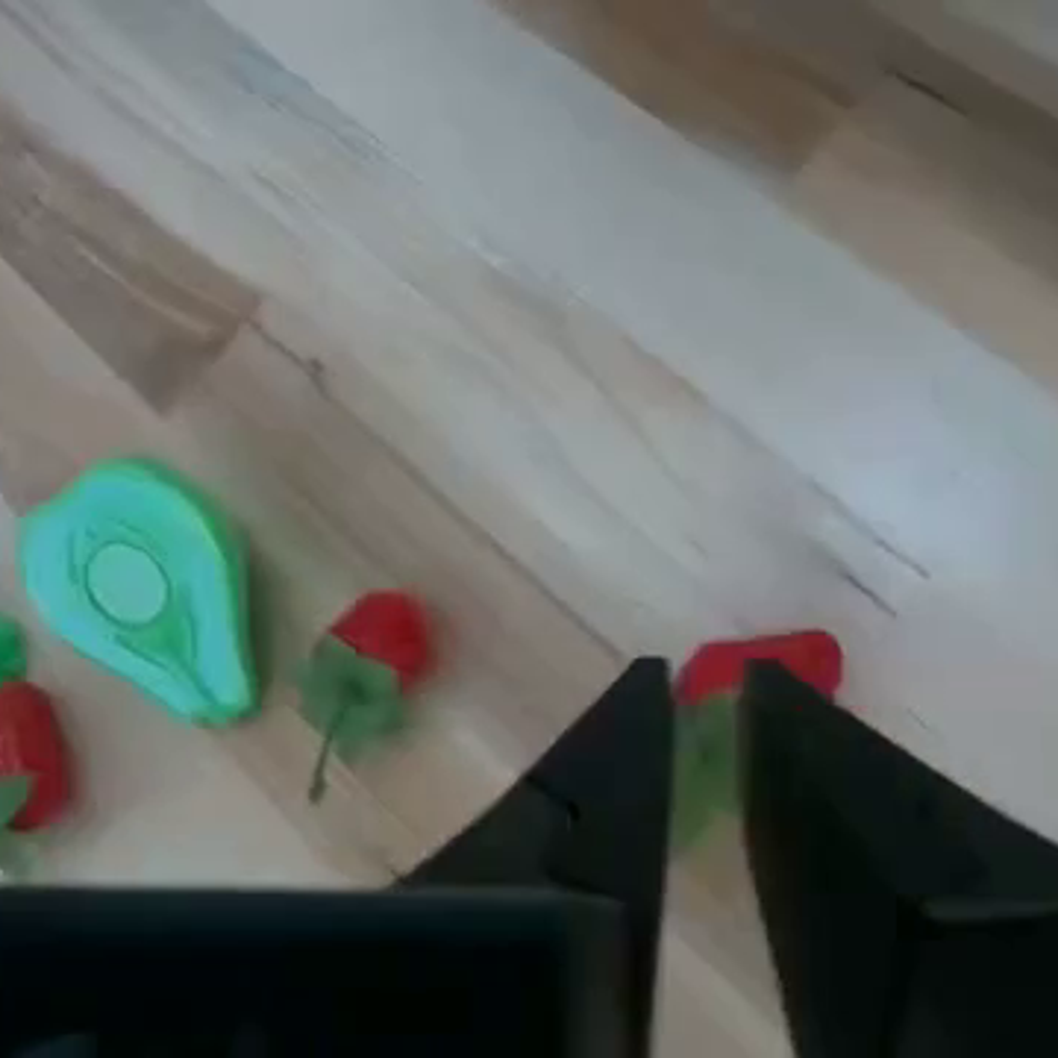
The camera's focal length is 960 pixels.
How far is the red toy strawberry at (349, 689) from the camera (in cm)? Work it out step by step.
Actual size ≈ 2.3 cm
Edge pixels: (309, 661), (401, 725)
Size in the image = √((401 - 309)² + (725 - 661)²) = 112 px
Depth = focal length × actual size / size in the image = 960 × 2.3 / 112 = 19.7 cm
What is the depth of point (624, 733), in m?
0.084
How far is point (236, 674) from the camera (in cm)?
20.8
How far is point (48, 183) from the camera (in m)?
0.259
